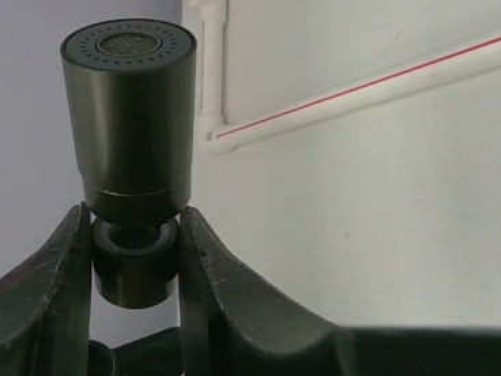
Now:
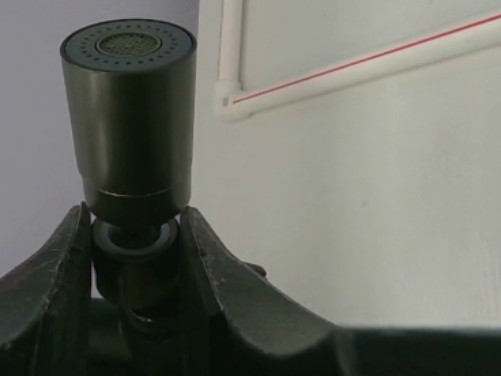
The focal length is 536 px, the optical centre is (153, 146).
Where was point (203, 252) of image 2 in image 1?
on the gripper
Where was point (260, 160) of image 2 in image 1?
[247, 192]
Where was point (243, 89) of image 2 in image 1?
[226, 123]
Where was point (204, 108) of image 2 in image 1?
hidden
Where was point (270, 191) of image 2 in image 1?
[257, 223]
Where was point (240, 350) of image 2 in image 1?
on the gripper
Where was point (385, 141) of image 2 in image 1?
[365, 172]
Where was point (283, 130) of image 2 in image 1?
[268, 162]
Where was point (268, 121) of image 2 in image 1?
[253, 154]
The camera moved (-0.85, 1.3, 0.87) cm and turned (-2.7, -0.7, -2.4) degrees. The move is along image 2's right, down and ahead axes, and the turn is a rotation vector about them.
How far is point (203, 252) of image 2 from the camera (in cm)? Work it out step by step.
Match in image 1: it moves with the camera, so can't triangulate
Depth ≈ 10.8 cm
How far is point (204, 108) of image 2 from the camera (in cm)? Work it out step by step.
Match in image 1: hidden, so can't triangulate
Depth ≈ 72.4 cm
